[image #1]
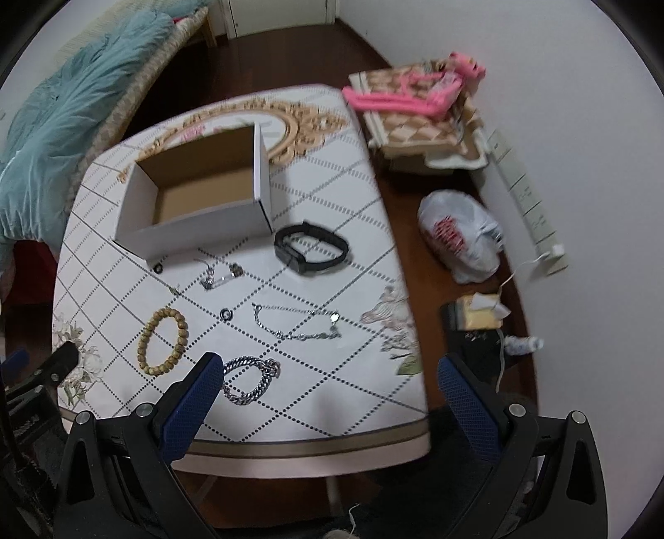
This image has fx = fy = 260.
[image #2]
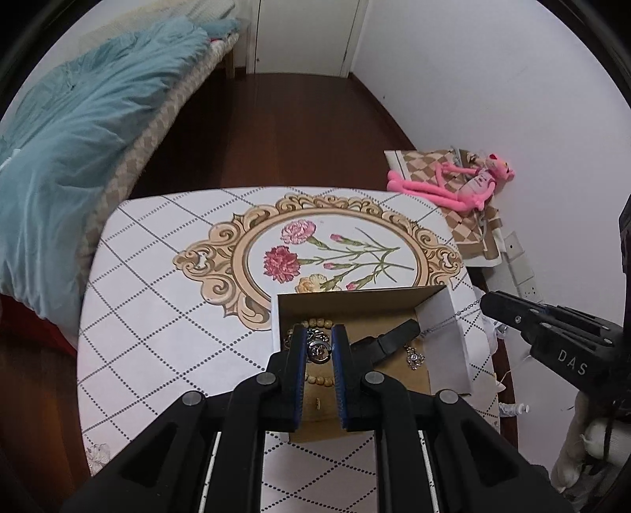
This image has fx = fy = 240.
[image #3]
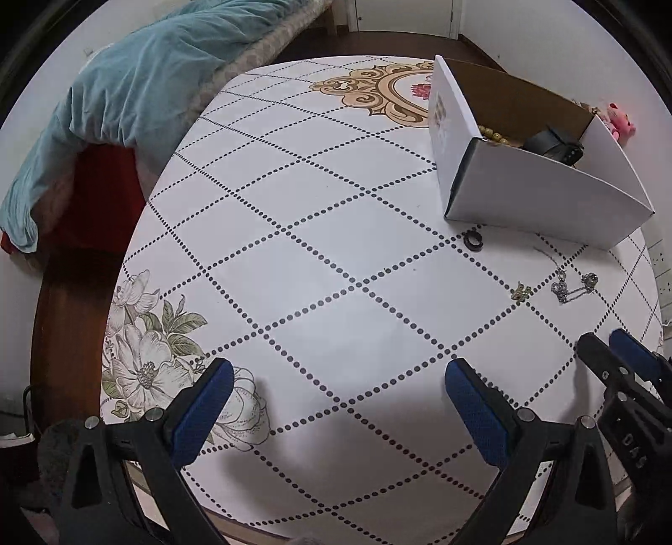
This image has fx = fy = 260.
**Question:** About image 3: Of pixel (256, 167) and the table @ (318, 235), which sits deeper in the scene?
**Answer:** Pixel (256, 167)

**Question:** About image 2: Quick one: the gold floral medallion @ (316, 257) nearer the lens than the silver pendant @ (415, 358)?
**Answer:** Nope

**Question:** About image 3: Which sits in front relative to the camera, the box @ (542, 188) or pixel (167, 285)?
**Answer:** The box @ (542, 188)

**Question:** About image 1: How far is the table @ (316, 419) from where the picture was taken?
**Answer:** 226 mm

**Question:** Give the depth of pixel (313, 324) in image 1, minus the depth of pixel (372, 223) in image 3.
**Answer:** 93 mm

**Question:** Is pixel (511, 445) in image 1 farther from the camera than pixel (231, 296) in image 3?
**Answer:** Nope

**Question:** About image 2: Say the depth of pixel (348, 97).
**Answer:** 1513 mm

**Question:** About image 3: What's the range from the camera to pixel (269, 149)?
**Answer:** 197 mm

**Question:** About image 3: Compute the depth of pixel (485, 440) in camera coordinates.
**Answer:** 68 mm

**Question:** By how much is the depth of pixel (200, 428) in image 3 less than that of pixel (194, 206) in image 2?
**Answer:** 231 mm

